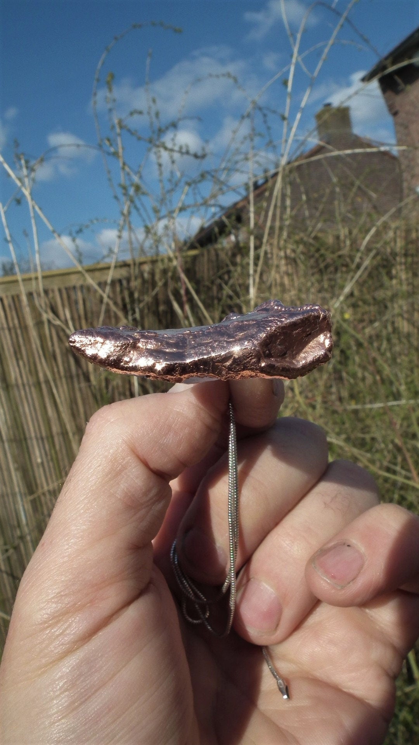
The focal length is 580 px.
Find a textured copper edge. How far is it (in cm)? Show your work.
Position in the image: (216, 345)
Edge pixels: (75, 352), (330, 338)
Apparent size = √((330 − 75)² + (352 − 338)²) = 255 px
Actual size ≈ 6.0 cm
Depth = focal length × actual size ÷ apparent size = 580 × 6.0 ÷ 255 = 13.6 cm
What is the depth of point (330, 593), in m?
0.19
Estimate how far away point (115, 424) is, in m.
0.15
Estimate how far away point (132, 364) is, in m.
0.14
